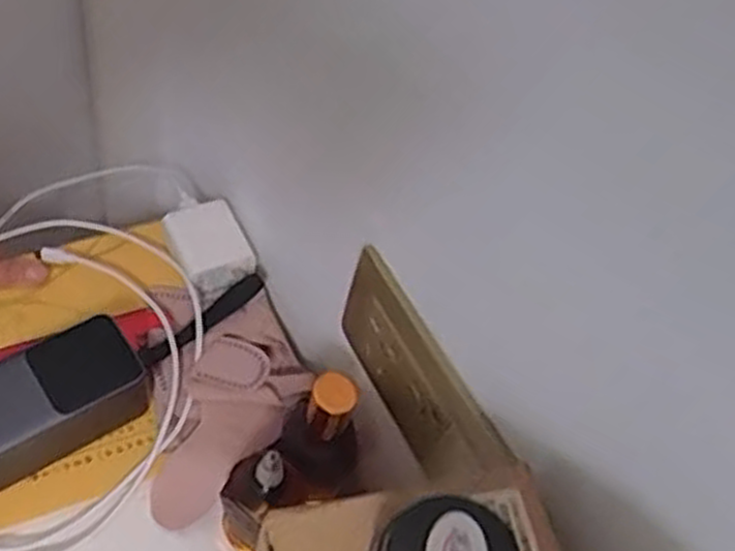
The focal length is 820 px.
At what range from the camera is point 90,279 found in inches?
21.15

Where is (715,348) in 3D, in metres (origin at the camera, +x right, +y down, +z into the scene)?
(0.123, 0.027, 0.315)

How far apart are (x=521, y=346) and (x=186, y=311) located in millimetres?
236

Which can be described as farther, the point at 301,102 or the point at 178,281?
the point at 178,281

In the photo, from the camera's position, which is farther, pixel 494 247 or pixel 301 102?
pixel 301 102

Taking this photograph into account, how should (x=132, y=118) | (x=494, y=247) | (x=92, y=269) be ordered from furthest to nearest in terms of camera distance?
(x=132, y=118)
(x=92, y=269)
(x=494, y=247)

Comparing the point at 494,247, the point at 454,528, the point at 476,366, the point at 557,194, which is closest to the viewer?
the point at 454,528

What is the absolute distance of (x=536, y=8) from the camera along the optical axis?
0.226 metres

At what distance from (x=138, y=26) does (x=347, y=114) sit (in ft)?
0.664

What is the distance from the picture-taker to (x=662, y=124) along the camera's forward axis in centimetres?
22.2

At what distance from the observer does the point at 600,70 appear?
0.222m

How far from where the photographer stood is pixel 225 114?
0.526 metres

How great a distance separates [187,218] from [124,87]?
117 millimetres

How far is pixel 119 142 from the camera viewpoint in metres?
0.629

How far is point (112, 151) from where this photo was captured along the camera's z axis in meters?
0.642

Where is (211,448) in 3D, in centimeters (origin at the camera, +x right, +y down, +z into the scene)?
(-9.3, 10.3, 47.8)

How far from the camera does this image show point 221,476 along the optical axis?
0.472 meters

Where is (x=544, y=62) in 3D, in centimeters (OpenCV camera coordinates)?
(4.9, -6.0, 24.3)

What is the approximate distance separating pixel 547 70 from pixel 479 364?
0.209m

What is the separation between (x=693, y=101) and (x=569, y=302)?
0.156m

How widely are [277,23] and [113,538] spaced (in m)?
0.303

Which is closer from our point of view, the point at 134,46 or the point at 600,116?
the point at 600,116

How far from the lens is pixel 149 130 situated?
0.601 meters
